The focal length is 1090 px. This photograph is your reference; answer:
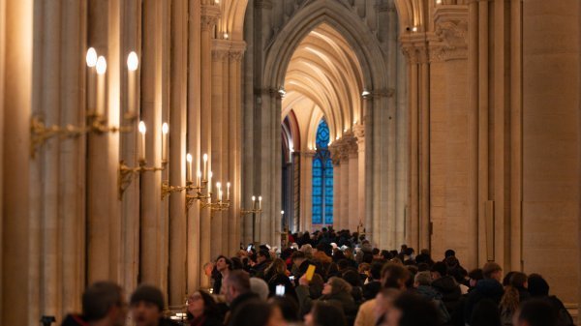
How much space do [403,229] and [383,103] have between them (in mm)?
5799

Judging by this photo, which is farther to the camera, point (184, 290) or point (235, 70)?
point (235, 70)

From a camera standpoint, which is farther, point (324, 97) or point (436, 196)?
point (324, 97)

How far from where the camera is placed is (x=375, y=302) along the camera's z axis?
28.4 ft

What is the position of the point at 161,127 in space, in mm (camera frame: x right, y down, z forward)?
(-1975, -547, 16578)

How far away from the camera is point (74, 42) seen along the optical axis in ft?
36.0

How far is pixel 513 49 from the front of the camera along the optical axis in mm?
19078

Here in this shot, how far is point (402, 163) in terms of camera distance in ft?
159

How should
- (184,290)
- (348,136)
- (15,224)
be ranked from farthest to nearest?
(348,136) > (184,290) > (15,224)

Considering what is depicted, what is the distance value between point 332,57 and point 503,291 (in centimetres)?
4686

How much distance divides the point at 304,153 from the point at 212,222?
47533mm

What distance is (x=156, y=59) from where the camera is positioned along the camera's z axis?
16.5 meters

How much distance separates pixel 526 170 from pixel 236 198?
2091 cm

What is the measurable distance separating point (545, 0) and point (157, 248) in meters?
6.73

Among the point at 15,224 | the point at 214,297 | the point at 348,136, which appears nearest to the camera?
the point at 15,224

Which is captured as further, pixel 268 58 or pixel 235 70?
pixel 268 58

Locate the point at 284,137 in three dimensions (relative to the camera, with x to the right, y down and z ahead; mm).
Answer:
(-460, -1842, 79375)

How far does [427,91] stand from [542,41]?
17456 mm

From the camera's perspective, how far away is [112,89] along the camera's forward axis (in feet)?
37.7

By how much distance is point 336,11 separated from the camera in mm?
47719

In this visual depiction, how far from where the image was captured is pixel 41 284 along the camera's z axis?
1061 centimetres

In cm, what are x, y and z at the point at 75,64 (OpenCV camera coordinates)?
(-217, -100, 1095)

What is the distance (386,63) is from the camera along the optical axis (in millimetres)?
48312
